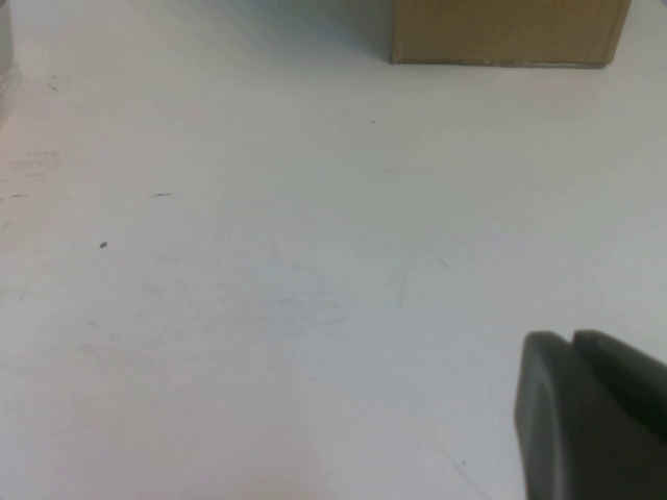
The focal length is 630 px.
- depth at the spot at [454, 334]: 11.1 in
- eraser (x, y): eraser not visible
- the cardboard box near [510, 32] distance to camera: 17.3 in
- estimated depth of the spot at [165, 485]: 9.2 in
